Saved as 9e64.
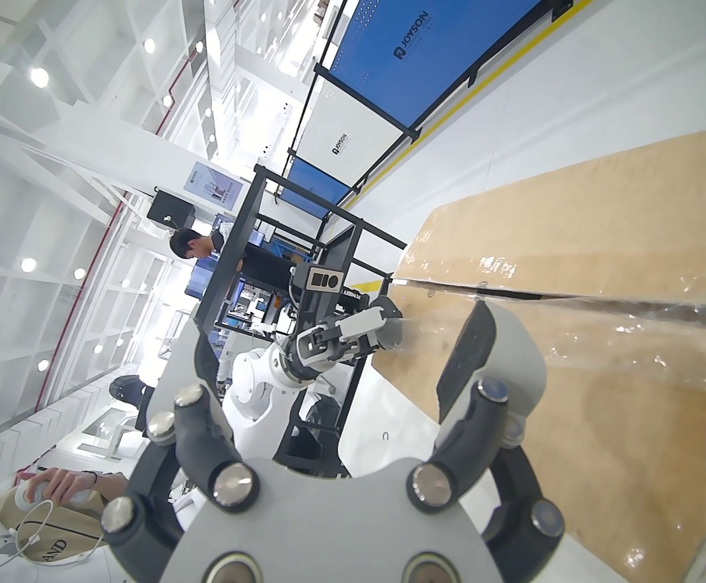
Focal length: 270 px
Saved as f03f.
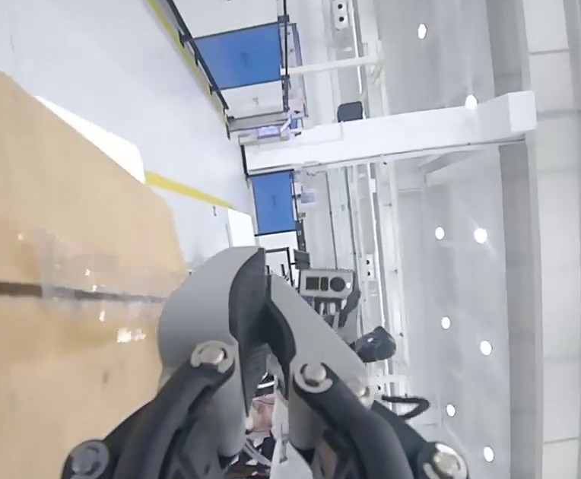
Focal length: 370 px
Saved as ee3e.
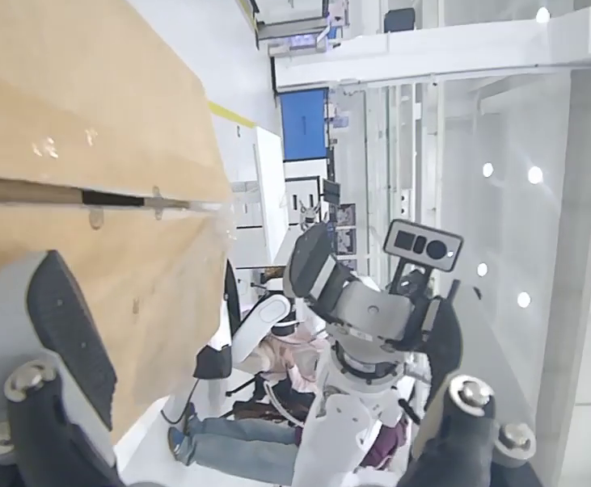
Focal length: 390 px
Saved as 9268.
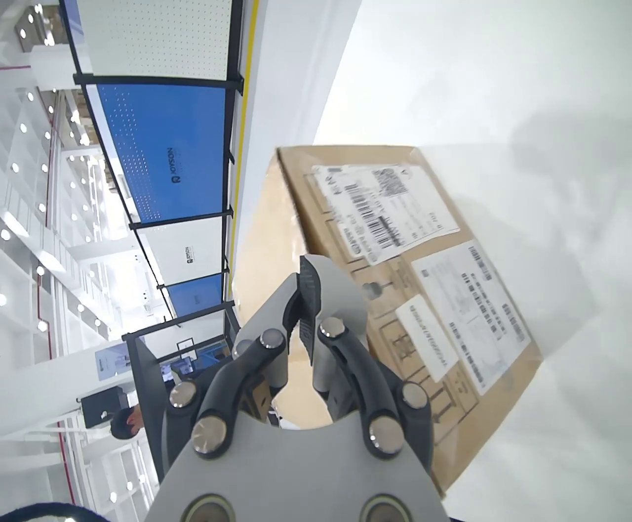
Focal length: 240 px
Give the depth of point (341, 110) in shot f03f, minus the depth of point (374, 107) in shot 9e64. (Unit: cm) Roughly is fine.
383 cm
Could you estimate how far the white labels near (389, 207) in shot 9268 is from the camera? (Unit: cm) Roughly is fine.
approximately 19 cm
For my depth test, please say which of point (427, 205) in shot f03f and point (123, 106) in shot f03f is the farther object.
point (427, 205) in shot f03f
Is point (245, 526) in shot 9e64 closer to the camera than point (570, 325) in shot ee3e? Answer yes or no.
yes
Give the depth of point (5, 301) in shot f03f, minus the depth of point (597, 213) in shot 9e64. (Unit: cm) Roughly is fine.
-2 cm
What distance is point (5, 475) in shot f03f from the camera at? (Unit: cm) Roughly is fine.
approximately 13 cm
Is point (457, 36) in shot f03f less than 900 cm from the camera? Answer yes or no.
yes
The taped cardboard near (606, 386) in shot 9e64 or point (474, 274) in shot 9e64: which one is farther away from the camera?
point (474, 274) in shot 9e64
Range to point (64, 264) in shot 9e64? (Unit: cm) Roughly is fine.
approximately 348 cm
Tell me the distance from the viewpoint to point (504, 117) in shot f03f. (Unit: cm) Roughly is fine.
approximately 459 cm
